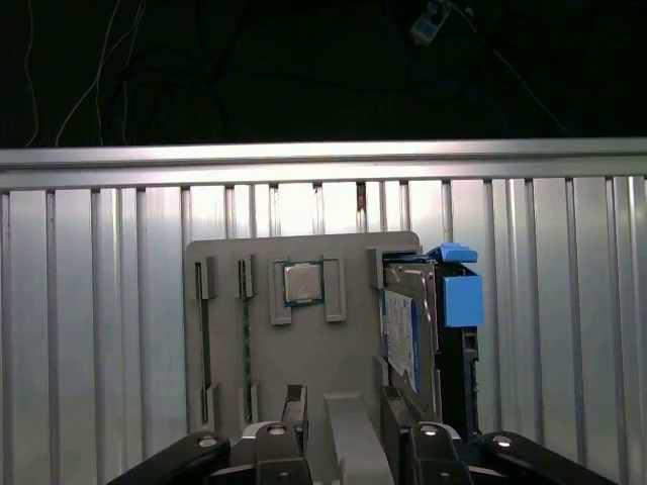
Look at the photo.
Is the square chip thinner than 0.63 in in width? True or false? false
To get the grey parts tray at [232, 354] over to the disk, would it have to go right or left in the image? right
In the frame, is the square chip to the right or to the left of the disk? left
